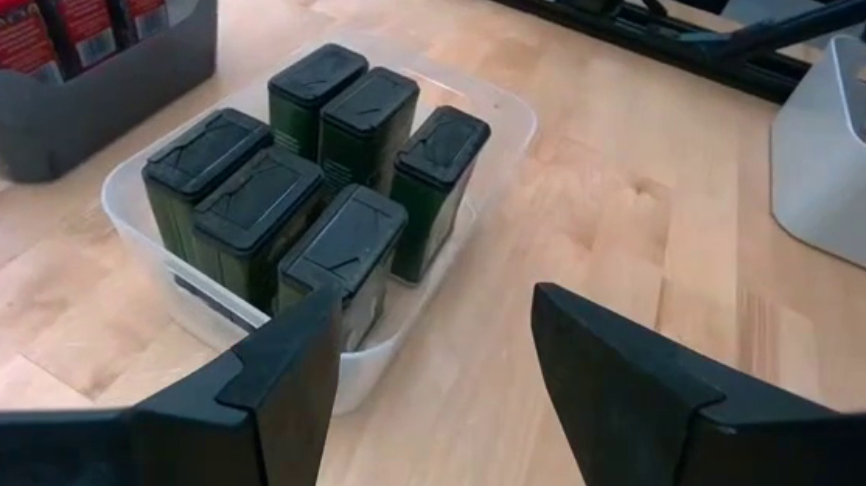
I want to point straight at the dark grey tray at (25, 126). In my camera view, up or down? Up
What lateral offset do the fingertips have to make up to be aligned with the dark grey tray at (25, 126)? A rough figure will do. Left by 21 cm
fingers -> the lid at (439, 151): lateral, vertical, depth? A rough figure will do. Right by 2 cm, up by 1 cm, forward by 14 cm
